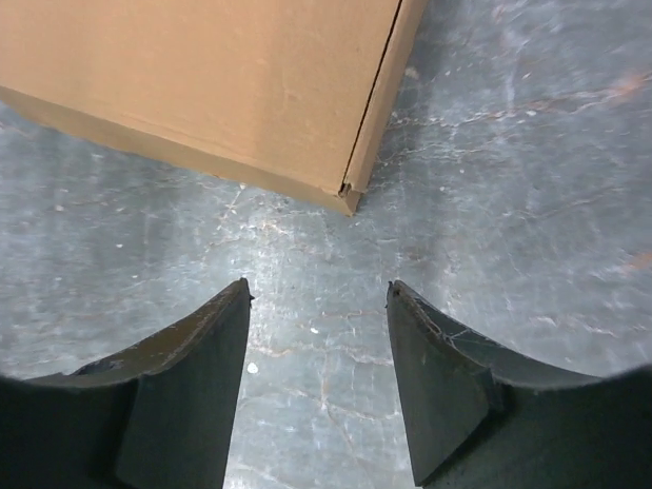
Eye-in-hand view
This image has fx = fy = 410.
Give me the depth of point (130, 216). No need to be exact. Write numbers in words.
three hundred three millimetres

Give me the depth of point (492, 23). No need to be exact. Write numbers in words.
two hundred forty-three millimetres

Give me the depth of point (112, 378). No need to be exact. Write numbers in words.
sixty-five millimetres

Give me the depth of point (267, 15). No need to be exact. Write numbers in words.
two hundred eight millimetres

Give me the depth of point (44, 275). No need to be exact. Write numbers in words.
three hundred twenty-four millimetres

Give me the depth of point (397, 120). No need to be exact. Write numbers in words.
two hundred fifty-nine millimetres

What's the camera's distance to point (603, 204)? No need to be exact. Write numbers in words.
two hundred forty millimetres

